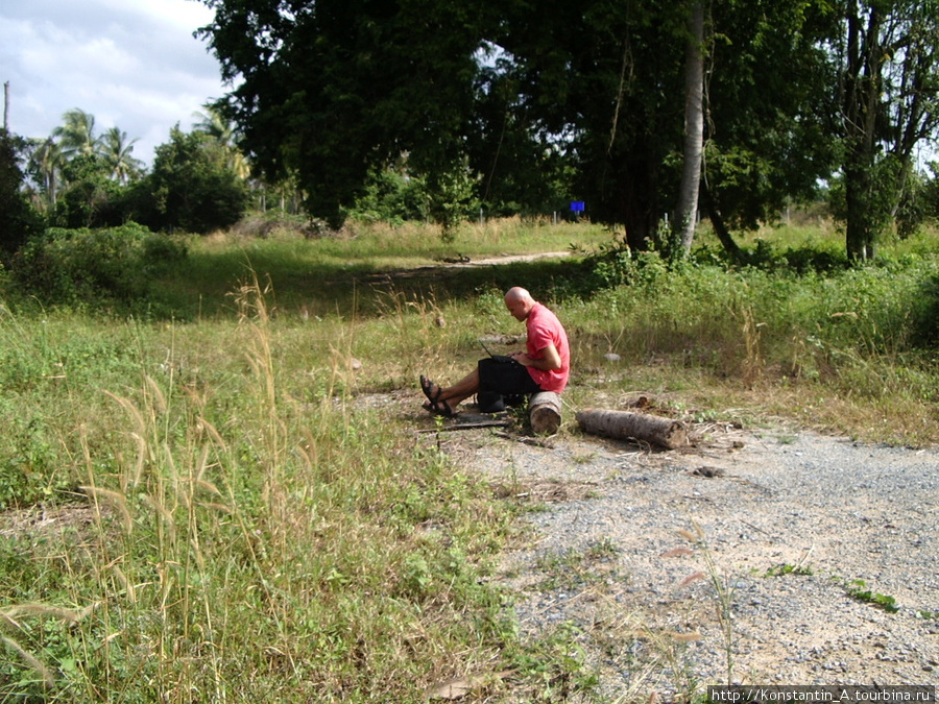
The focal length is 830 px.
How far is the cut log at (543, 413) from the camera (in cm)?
675.0
